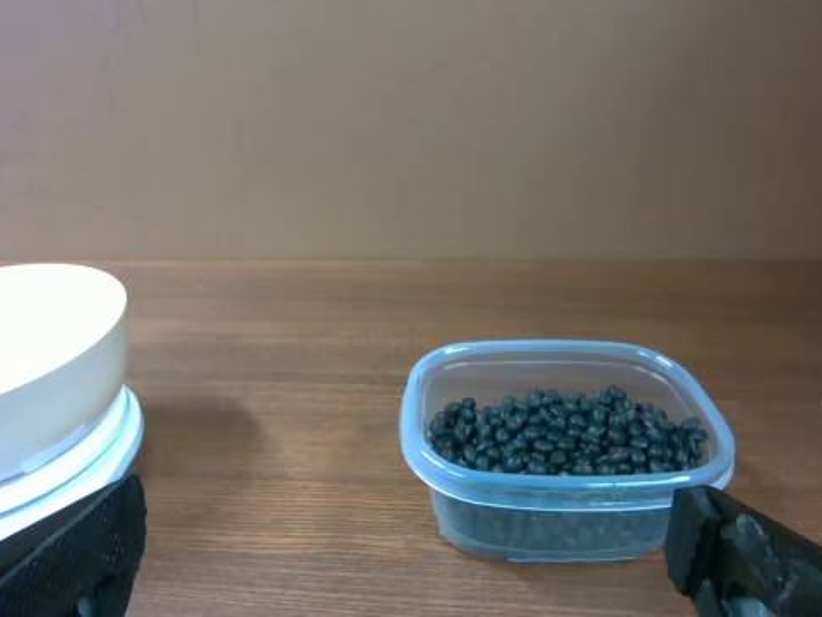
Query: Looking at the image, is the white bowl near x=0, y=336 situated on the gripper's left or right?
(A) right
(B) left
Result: B
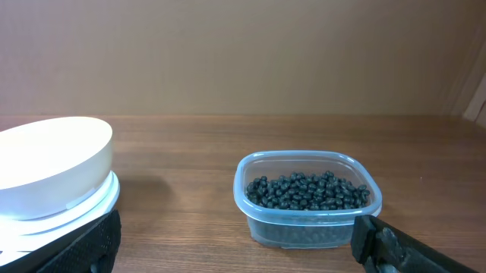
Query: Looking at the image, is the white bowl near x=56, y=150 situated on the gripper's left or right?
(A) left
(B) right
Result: A
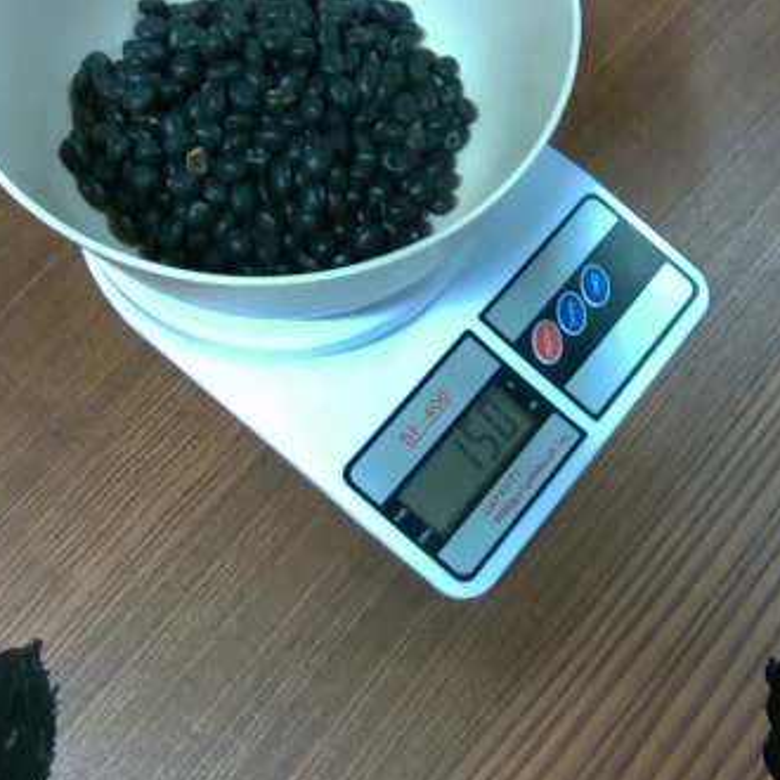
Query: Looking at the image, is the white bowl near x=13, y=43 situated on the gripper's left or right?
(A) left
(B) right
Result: A
